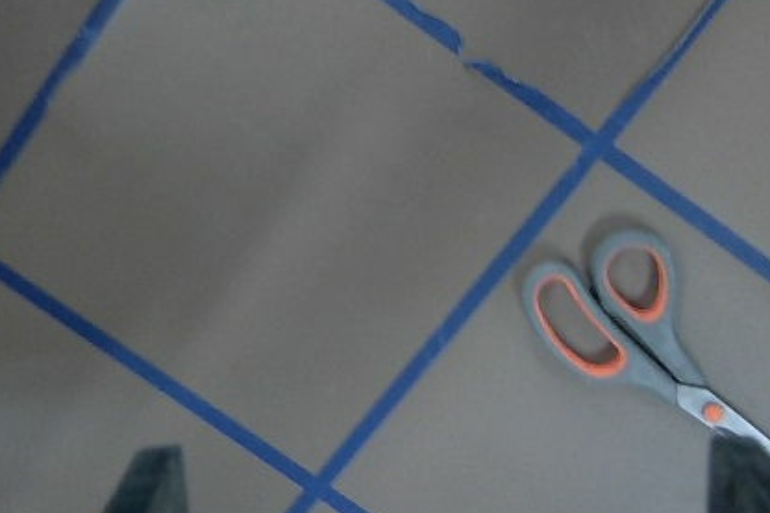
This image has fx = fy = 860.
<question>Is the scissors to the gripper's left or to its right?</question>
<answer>right</answer>
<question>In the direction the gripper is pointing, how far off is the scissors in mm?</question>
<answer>approximately 275 mm</answer>
